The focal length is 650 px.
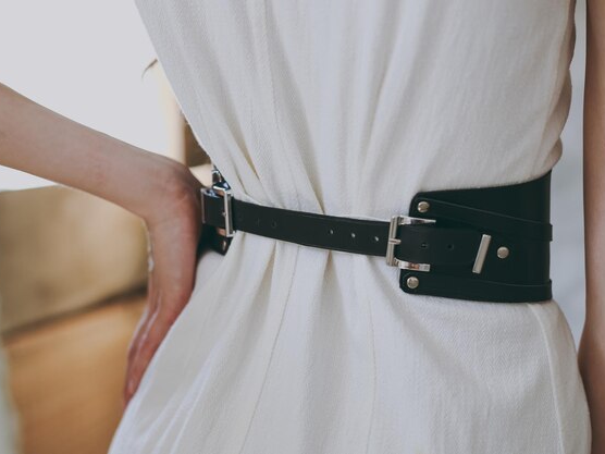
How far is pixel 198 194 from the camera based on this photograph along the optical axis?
2.33 ft

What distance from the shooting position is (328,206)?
543mm

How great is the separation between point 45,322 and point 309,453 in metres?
2.03

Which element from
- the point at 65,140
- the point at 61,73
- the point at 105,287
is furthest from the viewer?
the point at 105,287

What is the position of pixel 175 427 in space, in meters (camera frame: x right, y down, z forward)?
(-0.11, 0.18, 0.58)

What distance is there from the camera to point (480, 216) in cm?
52

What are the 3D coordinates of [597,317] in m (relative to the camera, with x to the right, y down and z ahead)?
(0.26, 0.08, 0.59)

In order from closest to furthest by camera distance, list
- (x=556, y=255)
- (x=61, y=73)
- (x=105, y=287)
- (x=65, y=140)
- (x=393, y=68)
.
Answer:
(x=393, y=68), (x=65, y=140), (x=556, y=255), (x=61, y=73), (x=105, y=287)

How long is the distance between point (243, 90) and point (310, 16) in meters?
0.09

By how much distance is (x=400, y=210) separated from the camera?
0.52m

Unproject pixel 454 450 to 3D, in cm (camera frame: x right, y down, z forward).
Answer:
(12, 17, 50)

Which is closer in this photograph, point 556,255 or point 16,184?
point 556,255

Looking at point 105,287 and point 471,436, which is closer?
point 471,436

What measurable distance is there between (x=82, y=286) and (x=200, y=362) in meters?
2.00

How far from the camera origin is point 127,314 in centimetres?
257

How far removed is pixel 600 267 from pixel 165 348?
1.35 feet

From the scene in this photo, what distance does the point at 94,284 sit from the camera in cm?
251

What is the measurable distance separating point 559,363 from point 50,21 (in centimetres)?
187

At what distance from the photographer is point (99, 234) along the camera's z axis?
2471mm

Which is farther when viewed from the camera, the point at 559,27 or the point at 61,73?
the point at 61,73

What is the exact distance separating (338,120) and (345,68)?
0.04m

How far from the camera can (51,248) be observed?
2.32m

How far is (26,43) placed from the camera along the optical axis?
6.25 ft
